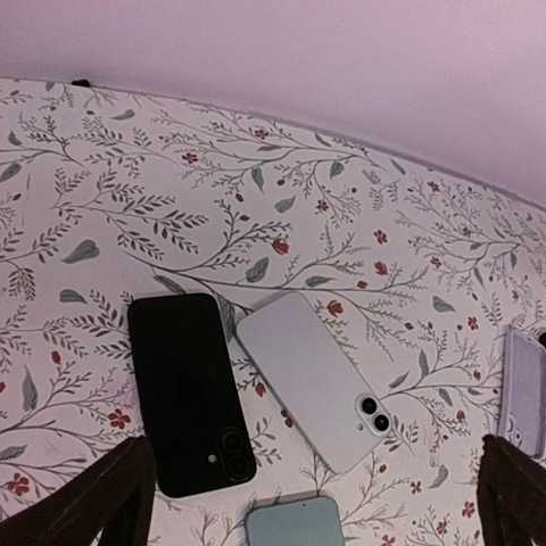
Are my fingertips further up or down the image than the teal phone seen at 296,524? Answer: up
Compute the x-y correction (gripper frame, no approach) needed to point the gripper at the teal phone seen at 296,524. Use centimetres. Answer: left: 1.4 cm / down: 18.5 cm
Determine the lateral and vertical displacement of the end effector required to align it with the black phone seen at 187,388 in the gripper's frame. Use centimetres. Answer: left: 9.0 cm / down: 9.9 cm
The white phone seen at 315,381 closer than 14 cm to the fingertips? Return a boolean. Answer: false
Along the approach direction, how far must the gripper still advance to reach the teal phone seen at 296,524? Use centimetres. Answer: 7.4 cm
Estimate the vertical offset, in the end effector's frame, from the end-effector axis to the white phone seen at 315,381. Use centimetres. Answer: down: 12.1 cm
